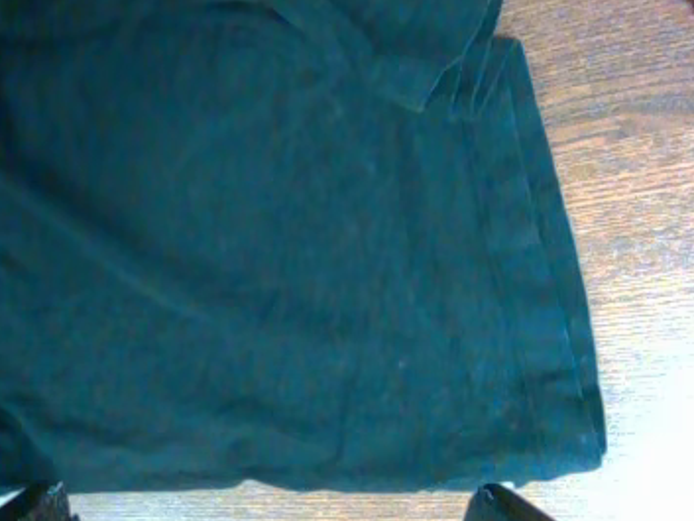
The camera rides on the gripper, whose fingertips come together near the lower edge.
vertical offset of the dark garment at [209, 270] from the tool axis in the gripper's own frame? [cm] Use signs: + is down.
7.0

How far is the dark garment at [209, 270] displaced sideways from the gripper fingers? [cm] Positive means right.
-3.4

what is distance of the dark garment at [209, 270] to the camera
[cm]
35.5

